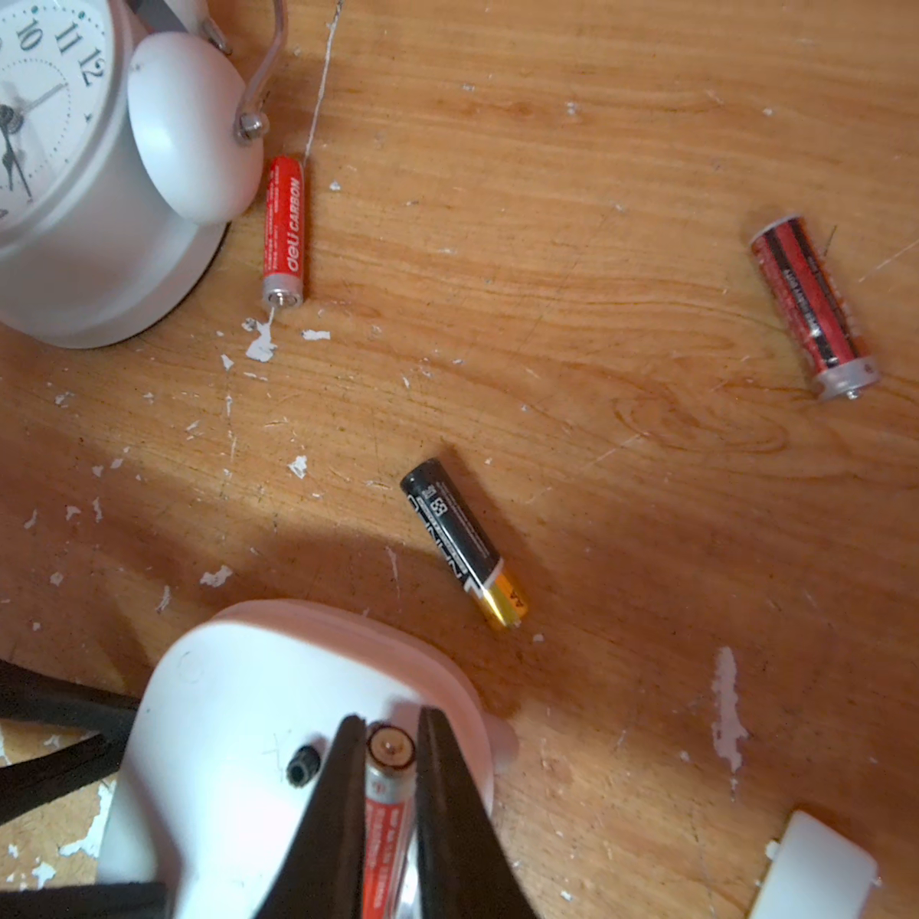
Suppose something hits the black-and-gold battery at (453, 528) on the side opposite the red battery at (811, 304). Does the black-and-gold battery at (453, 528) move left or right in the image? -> Right.
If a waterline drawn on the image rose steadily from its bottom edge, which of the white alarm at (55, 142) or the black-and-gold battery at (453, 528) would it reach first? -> The black-and-gold battery.
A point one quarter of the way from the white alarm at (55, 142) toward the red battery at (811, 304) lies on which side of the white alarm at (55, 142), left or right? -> Right.
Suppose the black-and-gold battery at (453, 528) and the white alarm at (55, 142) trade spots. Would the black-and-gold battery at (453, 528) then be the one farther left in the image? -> Yes.
